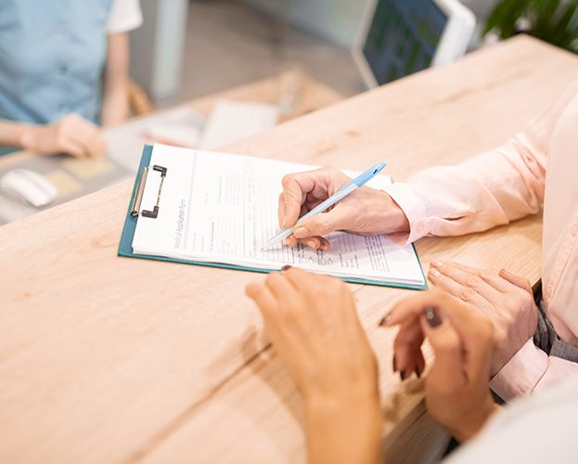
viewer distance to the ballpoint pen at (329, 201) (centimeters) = 77.8
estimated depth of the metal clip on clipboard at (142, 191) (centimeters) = 79.3
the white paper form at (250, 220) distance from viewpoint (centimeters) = 79.8
